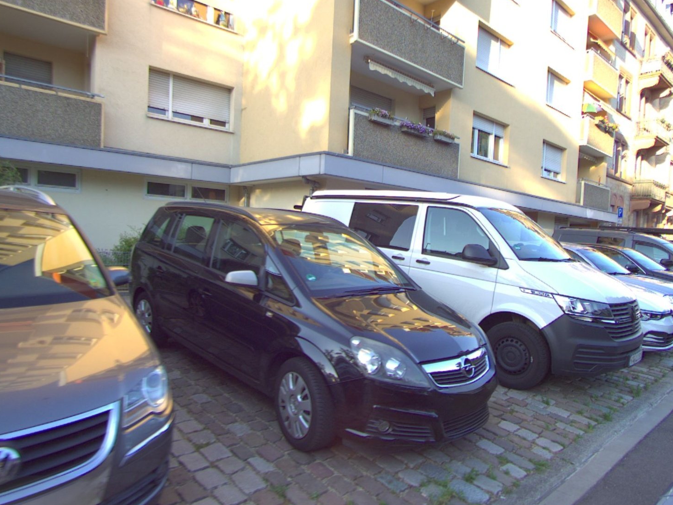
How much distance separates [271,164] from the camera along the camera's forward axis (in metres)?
11.1

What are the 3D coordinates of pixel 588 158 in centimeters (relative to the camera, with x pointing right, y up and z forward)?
(1272, 457, 2347)

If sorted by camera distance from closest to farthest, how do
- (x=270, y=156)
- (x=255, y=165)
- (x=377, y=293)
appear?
(x=377, y=293) < (x=255, y=165) < (x=270, y=156)

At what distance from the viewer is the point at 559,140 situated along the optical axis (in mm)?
19044

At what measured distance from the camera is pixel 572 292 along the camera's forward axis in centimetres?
449

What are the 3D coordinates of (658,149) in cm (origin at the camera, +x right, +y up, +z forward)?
(1921, 593, 2790)

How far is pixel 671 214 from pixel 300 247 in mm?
34779

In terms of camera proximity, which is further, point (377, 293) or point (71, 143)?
point (71, 143)

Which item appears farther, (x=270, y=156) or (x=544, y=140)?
(x=544, y=140)

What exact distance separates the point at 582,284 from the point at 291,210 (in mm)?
3062

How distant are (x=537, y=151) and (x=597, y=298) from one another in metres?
14.8

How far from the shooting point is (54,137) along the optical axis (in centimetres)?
1011

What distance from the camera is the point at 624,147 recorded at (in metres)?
25.0

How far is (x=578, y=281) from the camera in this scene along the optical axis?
179 inches

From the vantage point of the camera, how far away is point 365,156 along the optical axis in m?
10.5

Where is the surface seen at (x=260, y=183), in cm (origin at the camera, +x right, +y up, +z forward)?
(-216, 186, 1283)

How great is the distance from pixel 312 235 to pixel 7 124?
29.6 feet

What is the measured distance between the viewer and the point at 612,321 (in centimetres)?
453

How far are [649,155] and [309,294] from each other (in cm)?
3190

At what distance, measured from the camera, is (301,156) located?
10.2 meters

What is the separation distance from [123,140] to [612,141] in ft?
70.7

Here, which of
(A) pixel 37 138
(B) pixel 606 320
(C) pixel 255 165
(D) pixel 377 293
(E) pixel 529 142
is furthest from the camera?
(E) pixel 529 142

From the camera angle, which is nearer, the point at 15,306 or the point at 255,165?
the point at 15,306
